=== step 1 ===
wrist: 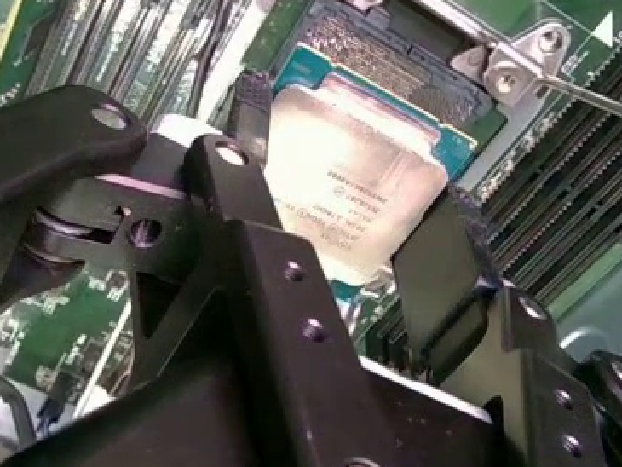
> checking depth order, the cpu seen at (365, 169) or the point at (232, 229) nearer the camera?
point at (232, 229)
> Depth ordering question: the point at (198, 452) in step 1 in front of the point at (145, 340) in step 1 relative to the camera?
yep
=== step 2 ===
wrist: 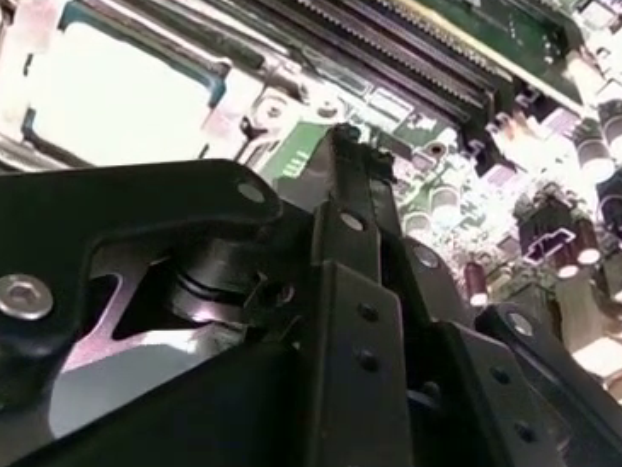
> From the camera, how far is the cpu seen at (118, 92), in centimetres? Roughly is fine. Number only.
17
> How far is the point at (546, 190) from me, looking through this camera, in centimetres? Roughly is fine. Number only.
19
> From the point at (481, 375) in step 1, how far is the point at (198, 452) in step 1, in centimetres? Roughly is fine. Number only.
6
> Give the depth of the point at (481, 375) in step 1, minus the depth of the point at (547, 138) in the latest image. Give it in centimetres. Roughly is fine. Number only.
-5
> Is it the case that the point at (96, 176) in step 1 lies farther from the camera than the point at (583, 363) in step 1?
nope
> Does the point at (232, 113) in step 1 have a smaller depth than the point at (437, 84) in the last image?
yep
